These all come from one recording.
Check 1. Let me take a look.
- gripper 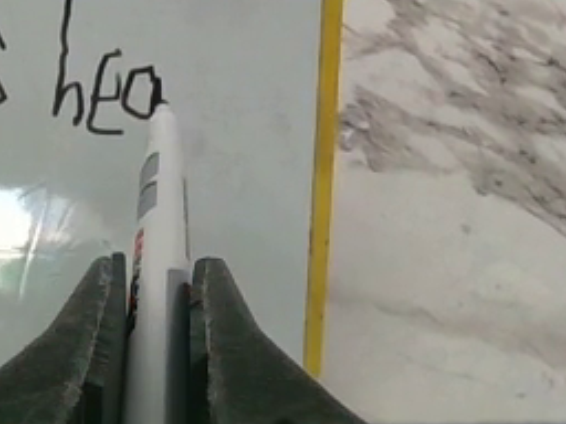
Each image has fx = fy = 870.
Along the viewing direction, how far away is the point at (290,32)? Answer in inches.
9.7 in
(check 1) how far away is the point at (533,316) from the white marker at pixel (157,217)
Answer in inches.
9.0 in
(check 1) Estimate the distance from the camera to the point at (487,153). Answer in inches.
15.3 in
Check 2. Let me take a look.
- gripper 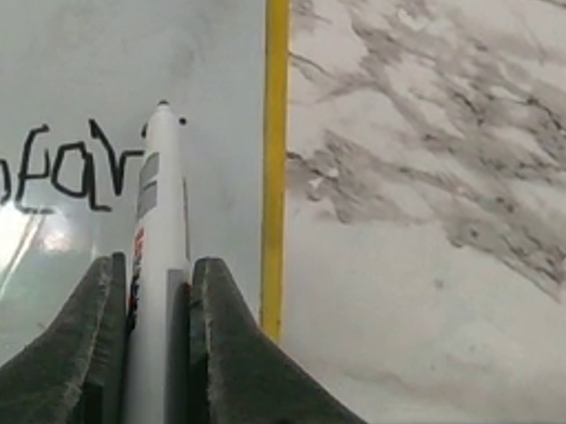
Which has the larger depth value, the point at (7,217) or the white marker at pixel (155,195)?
the point at (7,217)
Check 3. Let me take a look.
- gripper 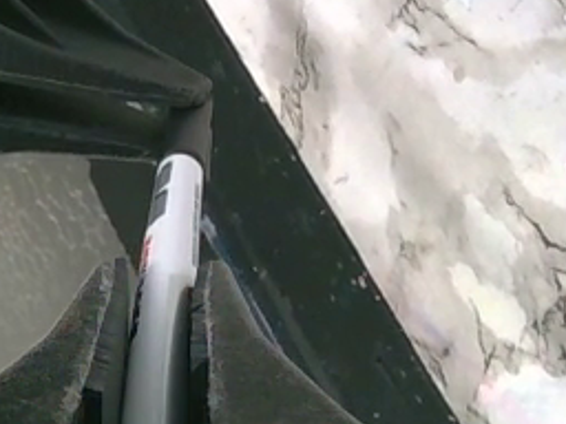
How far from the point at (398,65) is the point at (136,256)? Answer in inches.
7.0 in
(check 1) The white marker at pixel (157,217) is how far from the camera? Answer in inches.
6.2 in
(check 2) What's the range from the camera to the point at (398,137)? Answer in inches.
15.1 in
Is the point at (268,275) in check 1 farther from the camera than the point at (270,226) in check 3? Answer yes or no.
no
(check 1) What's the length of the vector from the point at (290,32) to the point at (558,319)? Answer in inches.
6.9 in
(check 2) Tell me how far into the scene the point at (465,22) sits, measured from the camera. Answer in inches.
16.6 in
